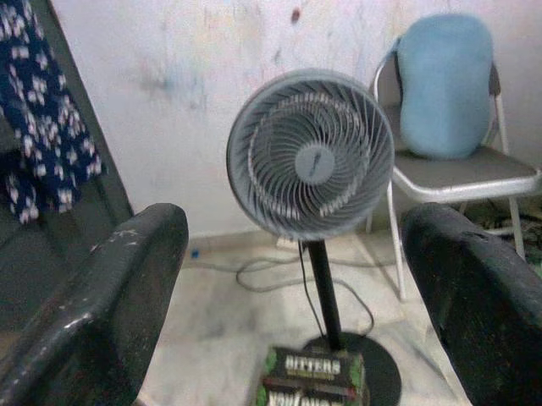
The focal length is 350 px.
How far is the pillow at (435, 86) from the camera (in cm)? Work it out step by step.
Real size ≈ 25.4 cm
Edges: (402, 86), (488, 86)
Apparent size = 488 − 402 = 86 px
Depth = focal length × real size / apparent size = 350 × 25.4 / 86 = 103.4 cm
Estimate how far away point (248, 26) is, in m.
1.066
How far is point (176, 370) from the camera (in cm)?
95.9
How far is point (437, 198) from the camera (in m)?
0.906
